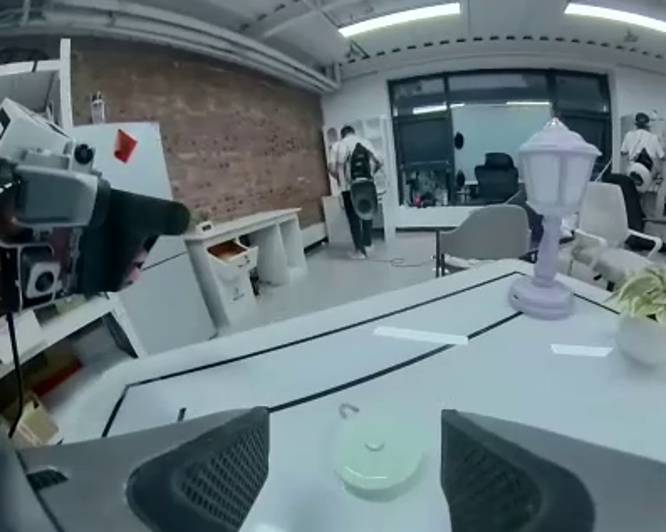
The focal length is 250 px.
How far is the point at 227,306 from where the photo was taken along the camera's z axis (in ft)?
6.473

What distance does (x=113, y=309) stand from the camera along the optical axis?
3.604ft

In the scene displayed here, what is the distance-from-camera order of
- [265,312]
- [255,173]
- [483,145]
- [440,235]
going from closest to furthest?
[440,235] → [265,312] → [255,173] → [483,145]

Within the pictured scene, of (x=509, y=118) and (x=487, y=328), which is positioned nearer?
(x=487, y=328)

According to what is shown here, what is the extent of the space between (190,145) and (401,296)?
103.65 inches

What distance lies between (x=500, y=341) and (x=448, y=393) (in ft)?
0.273

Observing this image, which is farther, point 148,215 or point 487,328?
point 487,328

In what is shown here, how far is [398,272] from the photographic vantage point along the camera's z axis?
262.2 centimetres

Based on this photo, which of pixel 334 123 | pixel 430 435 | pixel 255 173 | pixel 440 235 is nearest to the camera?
pixel 430 435

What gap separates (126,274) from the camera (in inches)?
7.02

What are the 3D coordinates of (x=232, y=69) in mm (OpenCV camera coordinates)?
(-1166, -2263, 2453)

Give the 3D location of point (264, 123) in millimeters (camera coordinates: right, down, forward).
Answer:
(-885, -1829, 3005)

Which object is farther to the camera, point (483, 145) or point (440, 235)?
point (483, 145)

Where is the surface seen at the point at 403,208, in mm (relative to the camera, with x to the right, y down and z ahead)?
(1226, -1014, 4307)

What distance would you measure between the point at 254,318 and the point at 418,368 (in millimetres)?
2064

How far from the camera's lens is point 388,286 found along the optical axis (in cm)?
231.4

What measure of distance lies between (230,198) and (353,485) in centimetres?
289.3

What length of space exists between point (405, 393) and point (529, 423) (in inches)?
3.47

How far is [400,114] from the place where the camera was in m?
3.842

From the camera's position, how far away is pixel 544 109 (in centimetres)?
286.7

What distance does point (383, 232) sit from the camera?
4.378 meters

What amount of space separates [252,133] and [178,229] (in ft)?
10.531

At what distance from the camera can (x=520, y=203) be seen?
162.8 cm
